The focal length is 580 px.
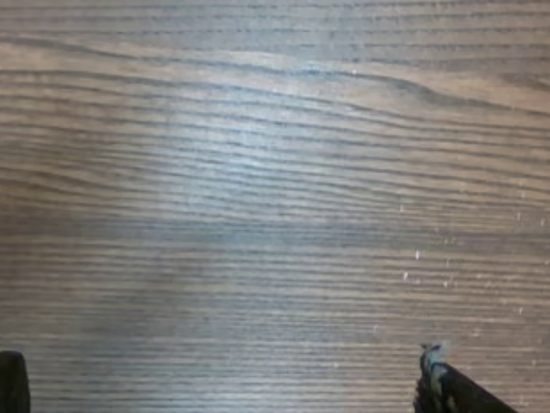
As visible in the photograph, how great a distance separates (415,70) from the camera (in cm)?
26.3

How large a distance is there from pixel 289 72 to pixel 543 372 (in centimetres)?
18.9

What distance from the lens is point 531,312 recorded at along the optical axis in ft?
0.94

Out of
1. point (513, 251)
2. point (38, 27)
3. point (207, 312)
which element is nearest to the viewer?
point (38, 27)

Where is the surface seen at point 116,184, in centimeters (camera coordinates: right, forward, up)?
(-6.6, 23.7, 0.9)

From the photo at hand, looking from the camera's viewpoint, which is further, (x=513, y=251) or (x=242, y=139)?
(x=513, y=251)

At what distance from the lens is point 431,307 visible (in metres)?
0.27

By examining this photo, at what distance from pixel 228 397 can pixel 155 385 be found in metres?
0.03

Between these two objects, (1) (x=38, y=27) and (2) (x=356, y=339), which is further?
(2) (x=356, y=339)

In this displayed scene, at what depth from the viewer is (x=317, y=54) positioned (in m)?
0.25

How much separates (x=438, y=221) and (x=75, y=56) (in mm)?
175

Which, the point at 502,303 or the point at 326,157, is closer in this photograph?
the point at 326,157

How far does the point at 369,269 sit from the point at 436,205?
0.04m

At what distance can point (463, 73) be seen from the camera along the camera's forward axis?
0.27 m

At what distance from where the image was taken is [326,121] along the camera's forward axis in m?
0.26

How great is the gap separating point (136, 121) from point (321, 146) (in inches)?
3.18

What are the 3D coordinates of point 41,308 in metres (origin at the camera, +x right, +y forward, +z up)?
(-0.097, 0.234, -0.042)

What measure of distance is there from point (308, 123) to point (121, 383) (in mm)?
137

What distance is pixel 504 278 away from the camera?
0.922ft

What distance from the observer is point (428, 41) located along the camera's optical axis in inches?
10.36

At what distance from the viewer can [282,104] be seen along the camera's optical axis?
0.25 metres

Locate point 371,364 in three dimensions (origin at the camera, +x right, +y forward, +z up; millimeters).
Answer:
(43, 269, -71)

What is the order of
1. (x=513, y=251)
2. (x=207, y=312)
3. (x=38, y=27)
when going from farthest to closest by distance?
(x=513, y=251) → (x=207, y=312) → (x=38, y=27)
